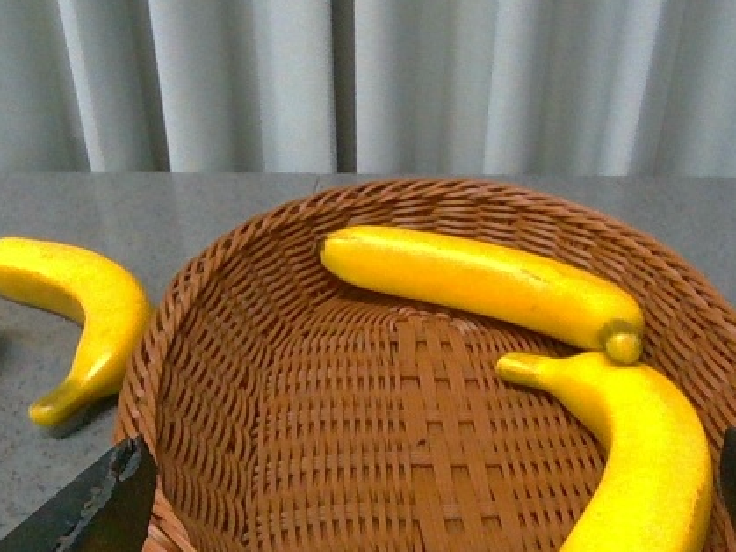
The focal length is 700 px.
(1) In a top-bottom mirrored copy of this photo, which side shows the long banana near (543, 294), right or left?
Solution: right
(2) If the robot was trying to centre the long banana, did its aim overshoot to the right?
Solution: no
